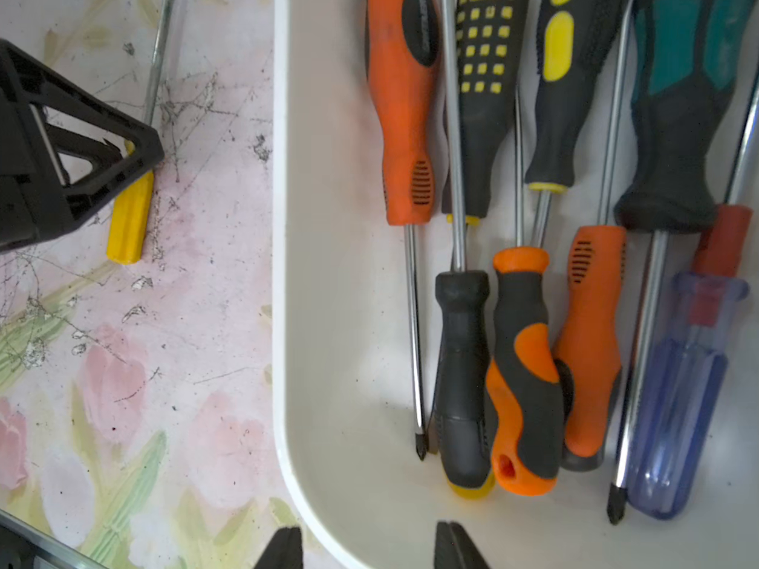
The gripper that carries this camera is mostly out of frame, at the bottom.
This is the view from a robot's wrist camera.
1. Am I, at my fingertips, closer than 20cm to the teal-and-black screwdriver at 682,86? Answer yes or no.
Yes
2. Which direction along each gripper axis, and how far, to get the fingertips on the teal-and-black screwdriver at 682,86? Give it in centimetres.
It's 9.7cm right, 9.1cm up and 7.9cm forward in the gripper's frame.
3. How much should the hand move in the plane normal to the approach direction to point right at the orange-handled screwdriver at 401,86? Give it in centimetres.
Aligning the claw with the orange-handled screwdriver at 401,86 in the gripper's own frame takes 1.3cm right and 9.1cm up.
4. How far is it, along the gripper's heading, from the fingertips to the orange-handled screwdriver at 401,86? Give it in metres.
Still 0.114m.
